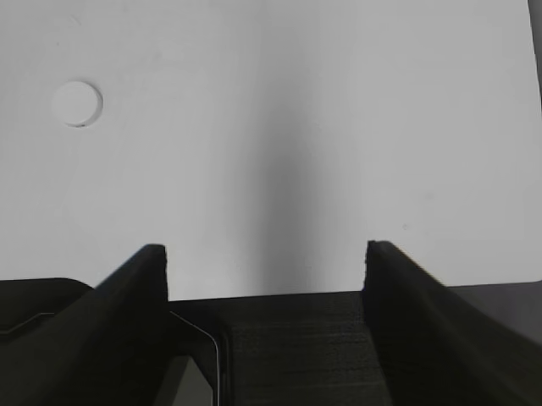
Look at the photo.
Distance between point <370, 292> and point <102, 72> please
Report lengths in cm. 33.2 cm
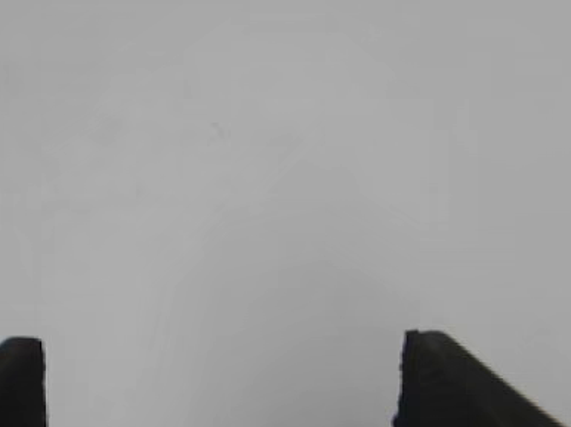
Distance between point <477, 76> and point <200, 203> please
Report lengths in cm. 21.7 cm
